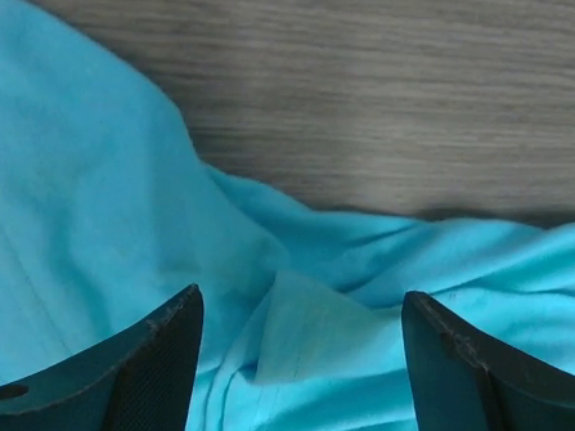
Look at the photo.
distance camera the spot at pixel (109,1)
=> roughly 149 mm
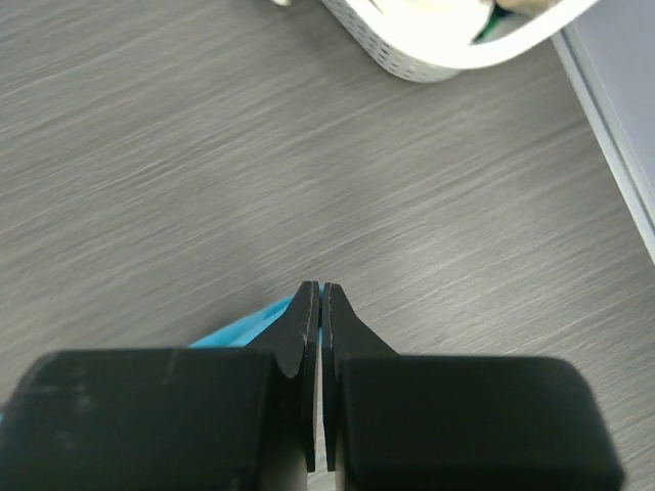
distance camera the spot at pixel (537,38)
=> roughly 235 mm
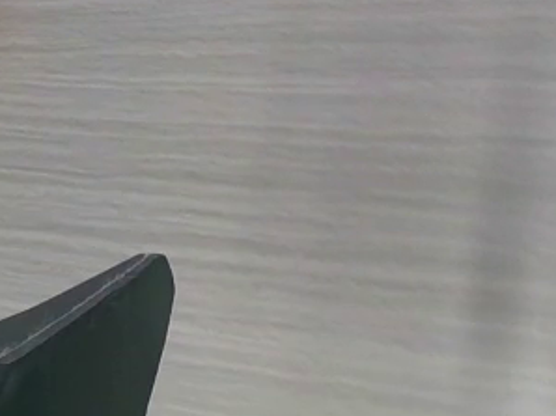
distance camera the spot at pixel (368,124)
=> roughly 442 mm
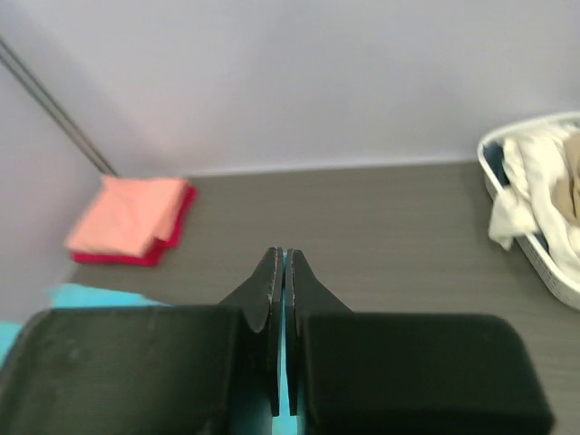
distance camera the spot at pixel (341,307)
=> roughly 89 mm
